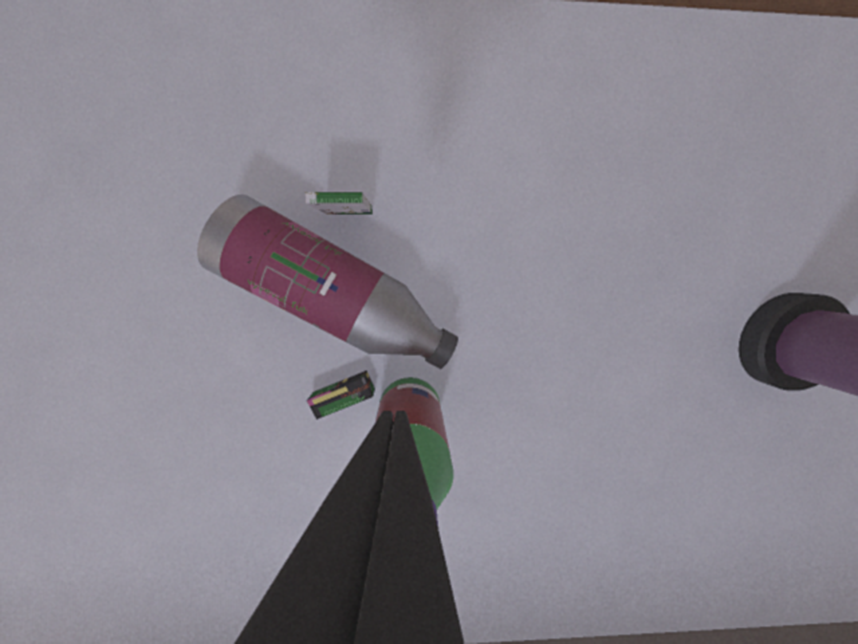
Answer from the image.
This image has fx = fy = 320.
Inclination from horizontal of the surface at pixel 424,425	90°
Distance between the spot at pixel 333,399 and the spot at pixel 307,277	4 inches
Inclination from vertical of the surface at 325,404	90°
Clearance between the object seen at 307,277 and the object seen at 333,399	1 inch
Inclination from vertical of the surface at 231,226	69°
